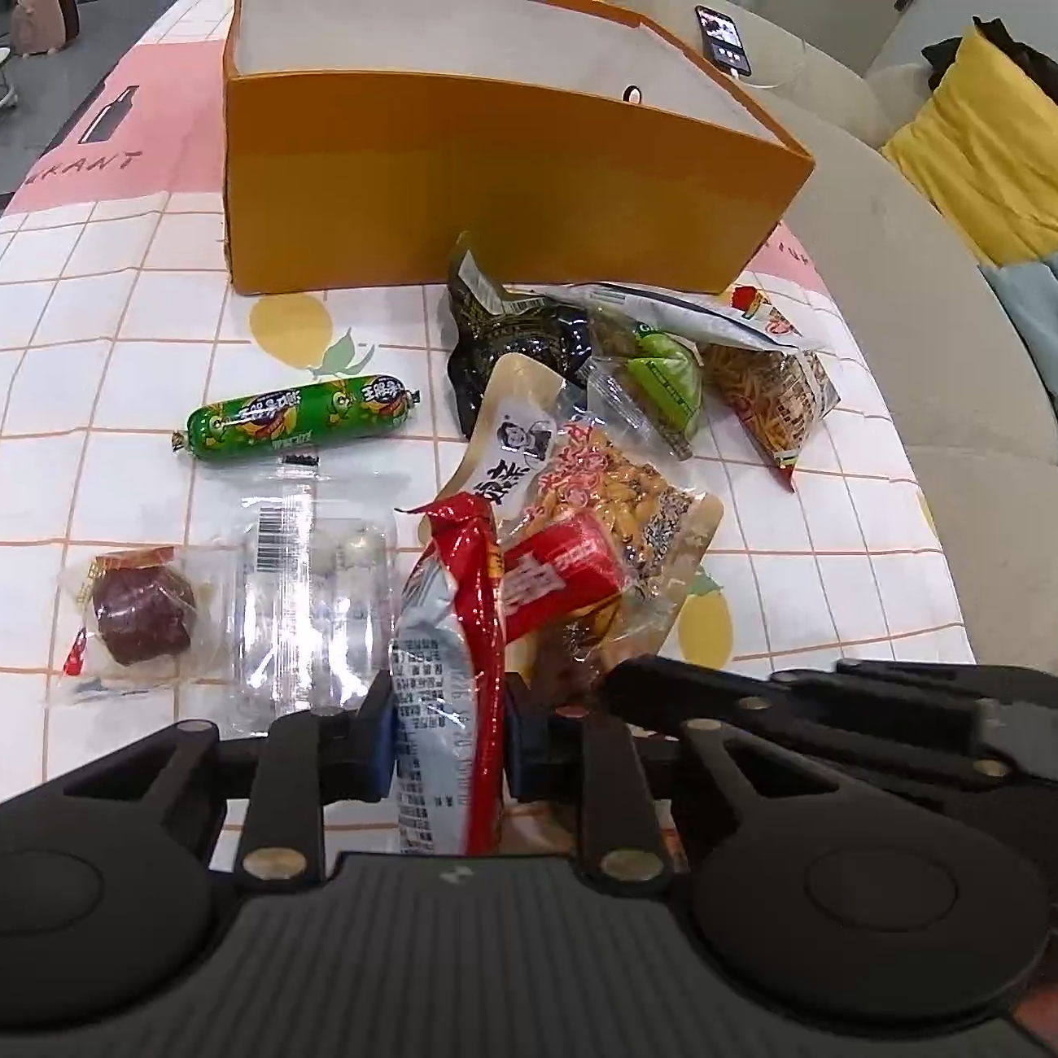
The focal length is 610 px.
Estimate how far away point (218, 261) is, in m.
0.26
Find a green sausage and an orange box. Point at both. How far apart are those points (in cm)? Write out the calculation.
Green sausage: at (299, 416), depth ≈ 21.1 cm
Orange box: at (494, 188), depth ≈ 23.1 cm
Gap in the image plane ≈ 13.1 cm
Depth gap = 23.1 - 21.1 = 2.0 cm
Total distance = √(gap in the image plane² + depth gap²) = √(13.1² + 2.0²) = 13.3 cm
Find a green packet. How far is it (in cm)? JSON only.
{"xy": [665, 375], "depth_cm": 23.3}
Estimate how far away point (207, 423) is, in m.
0.20
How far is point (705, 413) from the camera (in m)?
0.29
